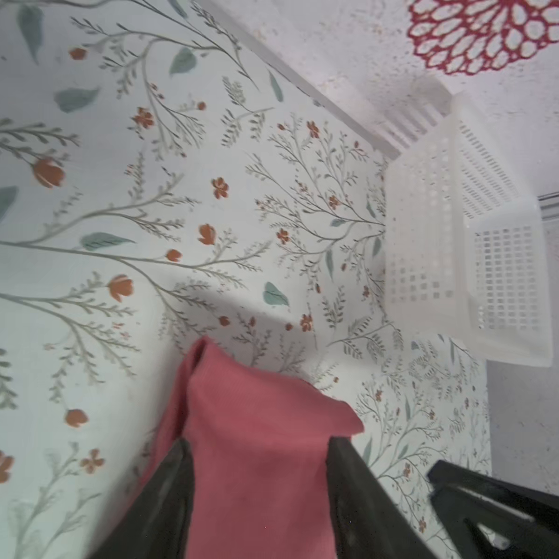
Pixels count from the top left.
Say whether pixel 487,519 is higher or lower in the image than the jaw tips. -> lower
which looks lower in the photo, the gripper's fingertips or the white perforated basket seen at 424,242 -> the gripper's fingertips
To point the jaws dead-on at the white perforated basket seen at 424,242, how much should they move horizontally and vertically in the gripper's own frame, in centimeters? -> right 17.6 and down 3.2
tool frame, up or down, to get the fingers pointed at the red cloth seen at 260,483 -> down
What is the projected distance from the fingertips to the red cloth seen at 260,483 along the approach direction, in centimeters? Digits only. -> 7.9
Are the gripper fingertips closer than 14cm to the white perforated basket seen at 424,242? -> no
